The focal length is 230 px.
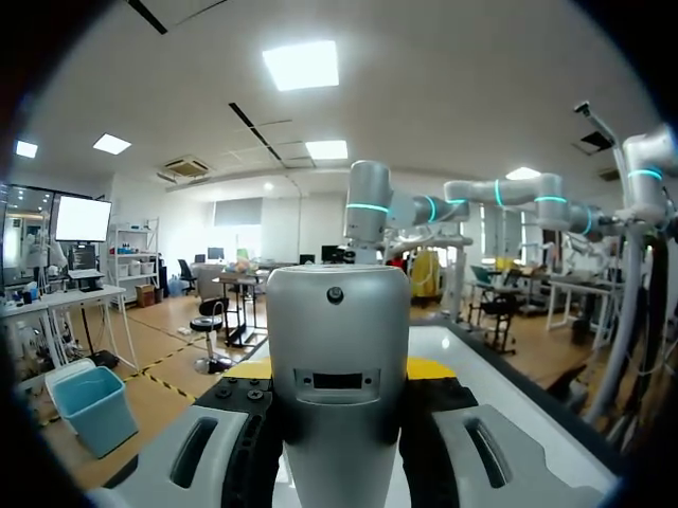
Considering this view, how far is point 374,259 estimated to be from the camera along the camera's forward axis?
0.526 meters

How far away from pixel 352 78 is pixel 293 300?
2.280m

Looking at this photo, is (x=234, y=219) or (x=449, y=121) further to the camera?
(x=234, y=219)

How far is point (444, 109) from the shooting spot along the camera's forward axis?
1880 millimetres

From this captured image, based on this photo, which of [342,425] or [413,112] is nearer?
[342,425]

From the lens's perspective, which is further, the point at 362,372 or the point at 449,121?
the point at 449,121

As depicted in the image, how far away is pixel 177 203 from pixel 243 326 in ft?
12.424

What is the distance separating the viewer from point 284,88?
5.276 ft

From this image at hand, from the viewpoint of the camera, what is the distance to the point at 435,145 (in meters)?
2.779

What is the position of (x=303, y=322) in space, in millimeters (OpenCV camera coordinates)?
(-12, 18, 66)

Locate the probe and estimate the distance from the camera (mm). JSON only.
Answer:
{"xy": [336, 360], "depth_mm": 65}

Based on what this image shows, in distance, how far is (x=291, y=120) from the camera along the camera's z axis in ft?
7.525

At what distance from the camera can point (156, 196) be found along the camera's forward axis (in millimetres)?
3483

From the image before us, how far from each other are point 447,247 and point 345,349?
2231 mm

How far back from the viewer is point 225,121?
6.747 ft

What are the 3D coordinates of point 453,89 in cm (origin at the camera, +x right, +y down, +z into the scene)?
(106.4, -167.8, 149.9)

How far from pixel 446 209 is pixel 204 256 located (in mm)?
5602

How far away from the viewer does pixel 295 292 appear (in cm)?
6.7
